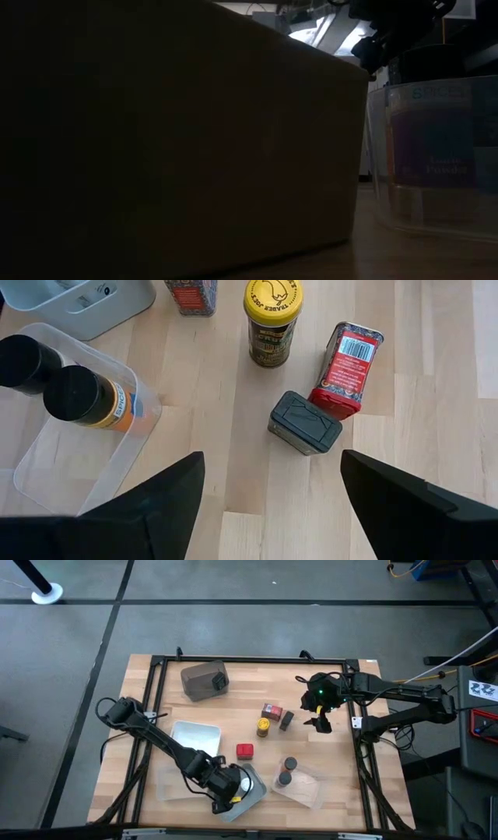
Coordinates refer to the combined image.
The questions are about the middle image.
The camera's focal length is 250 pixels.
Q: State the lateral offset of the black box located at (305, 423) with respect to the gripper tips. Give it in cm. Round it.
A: 4 cm right or so.
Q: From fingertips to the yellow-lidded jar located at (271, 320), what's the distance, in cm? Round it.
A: It's 14 cm.
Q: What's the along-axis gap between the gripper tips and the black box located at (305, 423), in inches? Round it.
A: Around 4 in forward.
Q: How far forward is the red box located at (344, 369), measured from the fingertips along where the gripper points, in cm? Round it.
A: Close to 14 cm.
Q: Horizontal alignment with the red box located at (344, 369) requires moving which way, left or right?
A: Easy: right.
